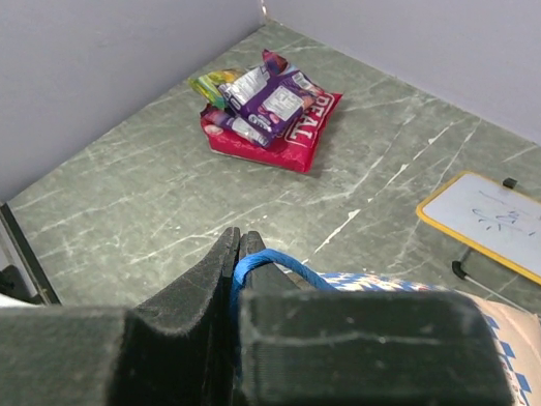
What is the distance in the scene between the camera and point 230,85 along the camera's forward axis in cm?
65.4

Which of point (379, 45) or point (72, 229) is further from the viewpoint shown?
point (379, 45)

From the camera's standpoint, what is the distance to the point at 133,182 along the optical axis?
73.4cm

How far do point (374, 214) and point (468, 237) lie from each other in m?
0.198

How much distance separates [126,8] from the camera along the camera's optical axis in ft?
2.434

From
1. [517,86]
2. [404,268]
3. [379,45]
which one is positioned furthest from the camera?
[379,45]

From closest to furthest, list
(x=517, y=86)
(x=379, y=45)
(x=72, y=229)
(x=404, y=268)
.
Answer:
(x=404, y=268), (x=517, y=86), (x=72, y=229), (x=379, y=45)

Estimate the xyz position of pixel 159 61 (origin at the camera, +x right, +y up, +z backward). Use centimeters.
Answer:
(-23.8, 30.3, -85.3)

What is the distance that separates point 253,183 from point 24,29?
461 millimetres

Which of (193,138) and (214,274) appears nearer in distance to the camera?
(214,274)

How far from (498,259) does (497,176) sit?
26.0 centimetres

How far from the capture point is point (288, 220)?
63.6cm

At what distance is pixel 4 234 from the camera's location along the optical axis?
2.342 ft

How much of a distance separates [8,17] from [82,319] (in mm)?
778

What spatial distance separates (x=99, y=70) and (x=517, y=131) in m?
0.754

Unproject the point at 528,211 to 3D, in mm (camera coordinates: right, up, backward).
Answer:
(326, -11, -522)

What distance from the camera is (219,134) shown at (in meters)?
0.706

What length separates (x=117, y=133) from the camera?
2.690 ft

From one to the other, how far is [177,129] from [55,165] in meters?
0.271

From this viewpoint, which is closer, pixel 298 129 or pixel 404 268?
pixel 404 268

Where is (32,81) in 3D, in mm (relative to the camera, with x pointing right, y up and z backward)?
(-426, 217, -701)

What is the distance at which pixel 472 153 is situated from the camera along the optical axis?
64.8 centimetres

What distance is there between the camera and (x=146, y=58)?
0.829m
